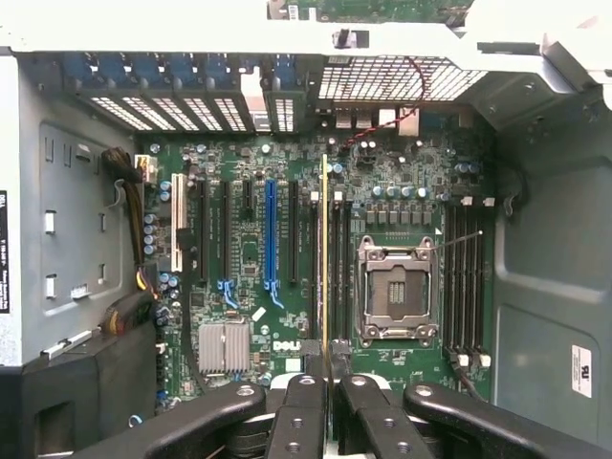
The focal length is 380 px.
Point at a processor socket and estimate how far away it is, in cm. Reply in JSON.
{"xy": [396, 286], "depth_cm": 34.4}
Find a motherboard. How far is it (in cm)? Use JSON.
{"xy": [398, 207], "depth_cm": 34.5}
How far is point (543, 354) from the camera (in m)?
0.28
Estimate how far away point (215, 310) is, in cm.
34.3
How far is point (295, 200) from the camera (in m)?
0.34
